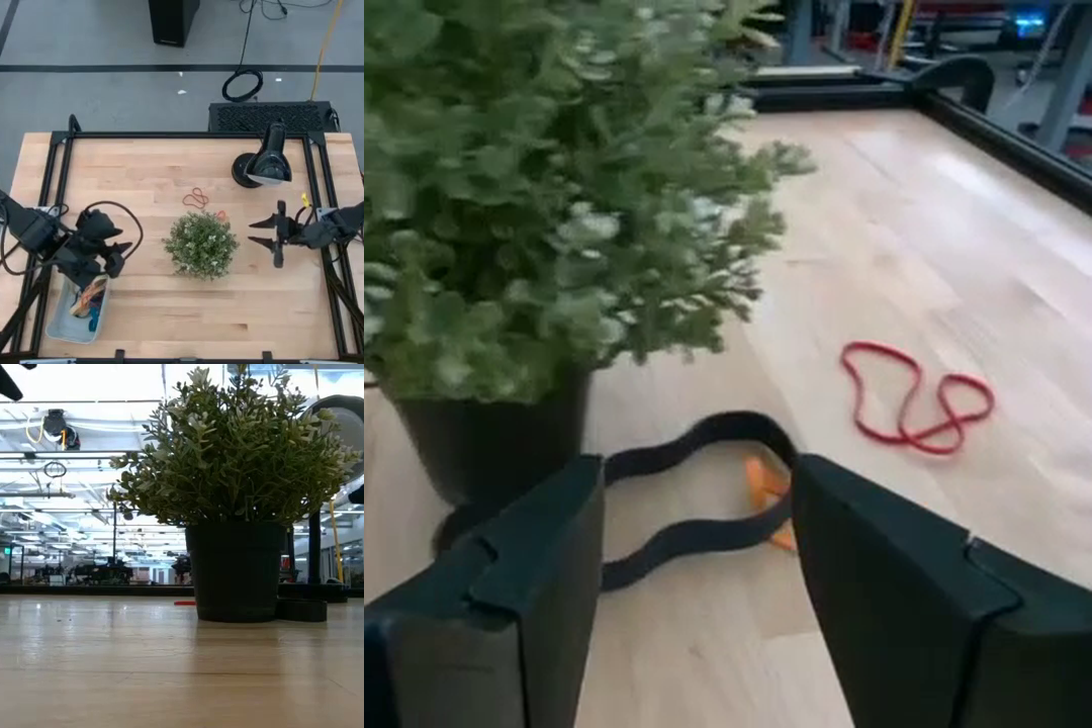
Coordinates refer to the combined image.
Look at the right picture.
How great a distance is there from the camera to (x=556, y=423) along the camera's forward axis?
22.9 centimetres

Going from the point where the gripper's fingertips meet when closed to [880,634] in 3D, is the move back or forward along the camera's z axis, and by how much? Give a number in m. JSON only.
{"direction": "back", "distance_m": 0.030}

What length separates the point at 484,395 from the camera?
13.5cm

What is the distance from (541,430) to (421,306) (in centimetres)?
10.4

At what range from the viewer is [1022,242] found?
48.5 cm

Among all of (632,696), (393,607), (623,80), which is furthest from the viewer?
(632,696)

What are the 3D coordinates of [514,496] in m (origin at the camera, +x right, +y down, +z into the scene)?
(-0.083, 0.052, 0.245)

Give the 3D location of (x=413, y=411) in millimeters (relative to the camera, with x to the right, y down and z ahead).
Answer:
(-107, 16, 210)

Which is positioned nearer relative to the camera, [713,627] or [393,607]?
[393,607]

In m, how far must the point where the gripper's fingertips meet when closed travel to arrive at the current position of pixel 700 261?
0.071

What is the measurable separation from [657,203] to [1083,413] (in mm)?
267

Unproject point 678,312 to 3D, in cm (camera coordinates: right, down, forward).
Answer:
(-1.3, -1.3, 16.8)

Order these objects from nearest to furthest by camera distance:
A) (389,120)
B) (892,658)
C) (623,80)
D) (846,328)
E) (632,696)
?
(892,658) < (389,120) < (623,80) < (632,696) < (846,328)

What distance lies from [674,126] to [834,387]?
0.677ft

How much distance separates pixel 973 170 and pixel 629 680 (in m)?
0.531

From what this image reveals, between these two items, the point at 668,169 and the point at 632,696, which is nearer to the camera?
the point at 668,169

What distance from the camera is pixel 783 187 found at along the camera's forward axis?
0.535 meters

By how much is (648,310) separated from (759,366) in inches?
7.16

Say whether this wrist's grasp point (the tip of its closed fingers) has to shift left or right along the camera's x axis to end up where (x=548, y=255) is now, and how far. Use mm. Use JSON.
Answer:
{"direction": "left", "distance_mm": 35}

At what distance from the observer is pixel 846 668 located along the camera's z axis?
8.9 cm

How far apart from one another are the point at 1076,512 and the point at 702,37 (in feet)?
0.782

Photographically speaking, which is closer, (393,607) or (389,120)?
(393,607)

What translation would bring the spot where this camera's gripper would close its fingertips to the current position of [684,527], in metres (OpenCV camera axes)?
(-0.011, 0.040, 0.127)

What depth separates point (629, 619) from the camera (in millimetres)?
216

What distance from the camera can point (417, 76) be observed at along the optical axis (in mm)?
126

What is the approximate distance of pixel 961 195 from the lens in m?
0.547

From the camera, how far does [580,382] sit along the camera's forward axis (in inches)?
9.00
